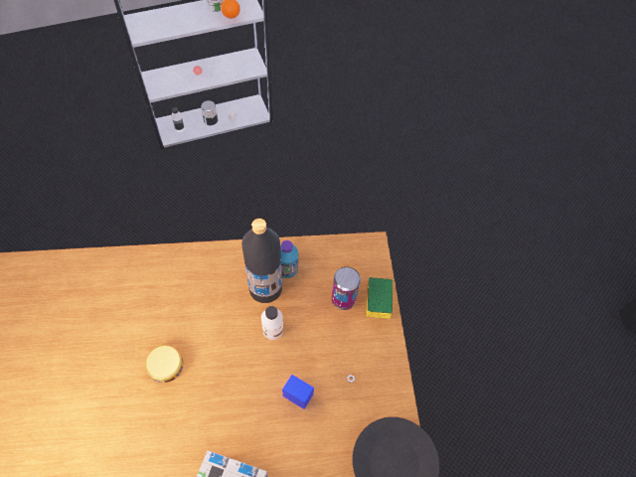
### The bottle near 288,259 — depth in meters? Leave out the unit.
1.40

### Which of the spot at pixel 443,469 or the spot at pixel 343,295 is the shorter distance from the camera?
spot at pixel 343,295

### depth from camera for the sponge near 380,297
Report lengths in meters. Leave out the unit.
1.42

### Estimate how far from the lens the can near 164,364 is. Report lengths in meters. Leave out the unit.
1.31

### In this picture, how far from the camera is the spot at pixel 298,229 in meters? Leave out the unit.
2.56

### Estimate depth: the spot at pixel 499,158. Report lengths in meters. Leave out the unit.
2.82

